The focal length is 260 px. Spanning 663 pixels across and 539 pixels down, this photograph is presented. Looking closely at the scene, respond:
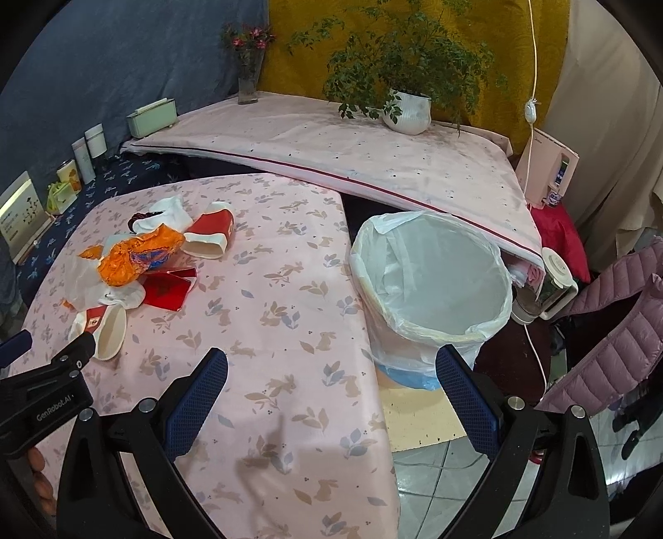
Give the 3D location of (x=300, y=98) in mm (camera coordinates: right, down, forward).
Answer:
(-155, -853, 992)

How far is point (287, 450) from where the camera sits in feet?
0.633

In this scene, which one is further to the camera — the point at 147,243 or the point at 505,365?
the point at 505,365

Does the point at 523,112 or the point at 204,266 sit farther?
the point at 523,112

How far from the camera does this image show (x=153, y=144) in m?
0.612

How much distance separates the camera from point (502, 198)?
0.491 m

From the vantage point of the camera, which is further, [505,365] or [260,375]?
[505,365]

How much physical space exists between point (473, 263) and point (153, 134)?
109.2 cm

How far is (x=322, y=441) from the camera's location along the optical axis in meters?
0.200

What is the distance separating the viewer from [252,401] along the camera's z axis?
0.725 ft

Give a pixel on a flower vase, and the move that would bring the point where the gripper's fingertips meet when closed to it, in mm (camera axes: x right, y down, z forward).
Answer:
(249,79), offset (-384, -944, 732)

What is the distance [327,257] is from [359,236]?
54 millimetres

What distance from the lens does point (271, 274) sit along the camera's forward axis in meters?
0.327

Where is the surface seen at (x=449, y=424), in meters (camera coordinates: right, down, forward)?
(0.235, 0.295, 0.419)

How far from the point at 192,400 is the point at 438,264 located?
0.473m

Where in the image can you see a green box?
(151, 117)

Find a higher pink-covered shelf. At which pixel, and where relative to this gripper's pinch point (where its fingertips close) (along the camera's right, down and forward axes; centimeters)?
(352, 153), offset (4.1, -31.6, 39.6)

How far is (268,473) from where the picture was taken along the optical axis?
0.577 ft

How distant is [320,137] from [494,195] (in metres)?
0.457

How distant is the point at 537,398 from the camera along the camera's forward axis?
474mm

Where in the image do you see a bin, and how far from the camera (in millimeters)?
(431, 285), 499 millimeters

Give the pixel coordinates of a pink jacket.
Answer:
(621, 331)

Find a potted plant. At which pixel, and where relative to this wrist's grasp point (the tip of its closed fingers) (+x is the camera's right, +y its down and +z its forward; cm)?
(408, 110), offset (22.1, -53.5, 48.9)
